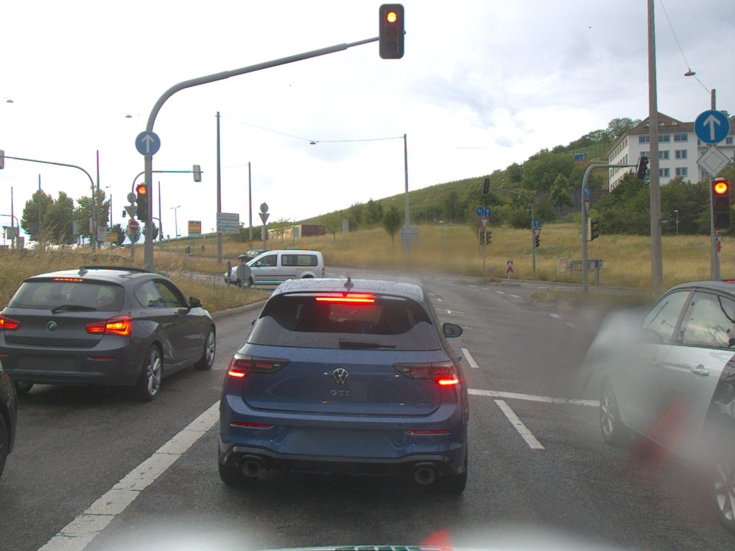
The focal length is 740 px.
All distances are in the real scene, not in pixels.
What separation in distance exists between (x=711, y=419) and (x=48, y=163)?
41.3 meters

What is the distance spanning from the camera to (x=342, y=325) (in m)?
4.91

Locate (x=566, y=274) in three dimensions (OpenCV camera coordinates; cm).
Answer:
(1336, -5, 5006)

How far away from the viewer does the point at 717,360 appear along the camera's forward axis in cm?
505

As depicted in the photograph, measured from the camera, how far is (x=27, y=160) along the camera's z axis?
132 feet

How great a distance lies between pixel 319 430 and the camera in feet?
15.1

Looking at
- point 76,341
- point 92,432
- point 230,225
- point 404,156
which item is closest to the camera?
point 92,432

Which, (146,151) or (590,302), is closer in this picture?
(146,151)

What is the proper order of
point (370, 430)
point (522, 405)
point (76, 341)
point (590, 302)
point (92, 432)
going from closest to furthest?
1. point (370, 430)
2. point (92, 432)
3. point (76, 341)
4. point (522, 405)
5. point (590, 302)

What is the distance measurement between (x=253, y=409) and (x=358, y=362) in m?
0.72

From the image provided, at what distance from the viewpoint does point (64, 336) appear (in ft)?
25.6

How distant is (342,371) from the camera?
15.2 feet

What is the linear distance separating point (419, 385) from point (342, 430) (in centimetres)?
55

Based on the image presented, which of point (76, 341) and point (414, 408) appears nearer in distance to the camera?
point (414, 408)

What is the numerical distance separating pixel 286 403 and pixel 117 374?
12.2 feet

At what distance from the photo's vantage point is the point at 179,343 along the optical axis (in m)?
9.53

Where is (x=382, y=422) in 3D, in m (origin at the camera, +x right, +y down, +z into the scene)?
(0.09, 0.88, 4.66)

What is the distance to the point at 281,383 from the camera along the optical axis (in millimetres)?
4745

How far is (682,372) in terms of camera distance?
5.53 meters

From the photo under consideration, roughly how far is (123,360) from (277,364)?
3645 mm

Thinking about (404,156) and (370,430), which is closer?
(370,430)

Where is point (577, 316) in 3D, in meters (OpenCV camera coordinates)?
(6.71, 1.26, 23.84)

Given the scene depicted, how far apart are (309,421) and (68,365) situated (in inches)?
164
